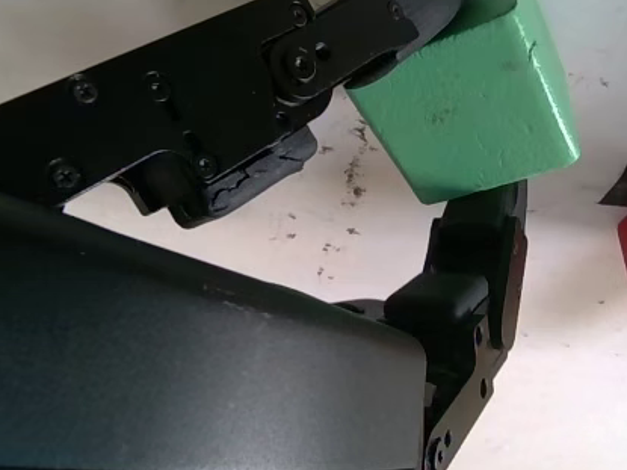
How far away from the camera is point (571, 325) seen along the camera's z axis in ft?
1.058

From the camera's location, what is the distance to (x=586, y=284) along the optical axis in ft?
0.945

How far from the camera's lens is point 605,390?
1.258ft

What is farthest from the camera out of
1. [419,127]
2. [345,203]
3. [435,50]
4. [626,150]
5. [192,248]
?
[192,248]

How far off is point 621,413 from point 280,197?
313mm

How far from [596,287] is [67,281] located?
0.933ft

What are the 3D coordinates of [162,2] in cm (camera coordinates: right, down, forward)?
(-4.6, -7.1, 18.3)

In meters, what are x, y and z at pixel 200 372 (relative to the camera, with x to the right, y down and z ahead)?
(-0.012, 0.015, 0.067)

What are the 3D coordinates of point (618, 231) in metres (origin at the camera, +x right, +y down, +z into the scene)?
(0.133, -0.001, 0.247)

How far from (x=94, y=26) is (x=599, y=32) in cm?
16.0

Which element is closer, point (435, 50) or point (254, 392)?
point (254, 392)

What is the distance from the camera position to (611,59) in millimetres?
180

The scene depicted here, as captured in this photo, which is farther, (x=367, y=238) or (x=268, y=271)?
(x=268, y=271)

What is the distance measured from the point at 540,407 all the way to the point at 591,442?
0.082 m

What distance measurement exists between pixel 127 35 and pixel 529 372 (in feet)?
1.021

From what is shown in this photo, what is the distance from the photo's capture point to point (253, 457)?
7.2 centimetres

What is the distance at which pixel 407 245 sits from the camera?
0.280 metres

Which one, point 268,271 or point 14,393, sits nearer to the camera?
point 14,393

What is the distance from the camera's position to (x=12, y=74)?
214mm

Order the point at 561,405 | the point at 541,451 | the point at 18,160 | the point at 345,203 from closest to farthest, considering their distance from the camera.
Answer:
the point at 18,160, the point at 345,203, the point at 561,405, the point at 541,451

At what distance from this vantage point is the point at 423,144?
0.157 meters

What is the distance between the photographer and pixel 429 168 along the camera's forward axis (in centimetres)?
16.3
